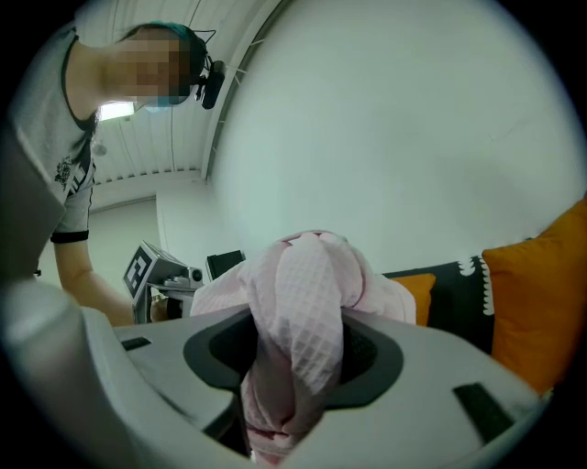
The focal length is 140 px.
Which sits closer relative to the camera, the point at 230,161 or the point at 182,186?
the point at 230,161

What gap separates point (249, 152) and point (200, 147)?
5.113 feet

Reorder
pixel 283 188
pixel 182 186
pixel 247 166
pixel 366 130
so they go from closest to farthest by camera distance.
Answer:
pixel 366 130
pixel 283 188
pixel 247 166
pixel 182 186

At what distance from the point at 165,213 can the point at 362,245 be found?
2.817 metres

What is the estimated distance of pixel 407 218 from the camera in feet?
1.311

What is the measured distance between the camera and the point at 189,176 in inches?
86.22

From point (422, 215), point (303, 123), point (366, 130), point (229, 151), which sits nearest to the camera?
point (422, 215)

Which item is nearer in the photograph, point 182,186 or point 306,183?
point 306,183

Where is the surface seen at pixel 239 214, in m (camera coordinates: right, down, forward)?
(-0.613, -0.207, 1.491)

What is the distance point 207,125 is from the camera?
1.509m

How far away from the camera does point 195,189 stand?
2.258m

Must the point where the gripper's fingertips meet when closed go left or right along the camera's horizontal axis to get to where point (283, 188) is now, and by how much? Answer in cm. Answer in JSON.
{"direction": "left", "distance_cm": 6.2}

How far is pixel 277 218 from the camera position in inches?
38.94

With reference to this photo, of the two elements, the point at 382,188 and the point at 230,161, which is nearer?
the point at 382,188

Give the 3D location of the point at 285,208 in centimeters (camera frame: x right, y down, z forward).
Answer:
(-5.8, -16.4, 90.1)

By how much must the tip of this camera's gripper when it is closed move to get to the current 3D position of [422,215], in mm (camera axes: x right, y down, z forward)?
(424, -110, 251)

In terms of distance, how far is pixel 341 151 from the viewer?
1.749 feet

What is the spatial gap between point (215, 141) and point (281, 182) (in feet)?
6.021

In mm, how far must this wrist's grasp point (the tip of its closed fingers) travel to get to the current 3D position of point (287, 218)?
811

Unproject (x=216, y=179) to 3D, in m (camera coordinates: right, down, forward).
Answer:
(-1.272, -0.876, 2.027)

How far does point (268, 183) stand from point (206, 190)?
83.31 inches

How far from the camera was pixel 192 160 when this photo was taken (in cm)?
201.5

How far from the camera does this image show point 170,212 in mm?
1898

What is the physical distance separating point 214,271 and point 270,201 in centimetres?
103.8

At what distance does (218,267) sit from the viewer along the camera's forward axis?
1425 mm

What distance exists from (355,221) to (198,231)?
2.472 metres

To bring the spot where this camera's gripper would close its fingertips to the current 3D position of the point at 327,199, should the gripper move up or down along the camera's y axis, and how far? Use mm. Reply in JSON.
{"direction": "up", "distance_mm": 216}
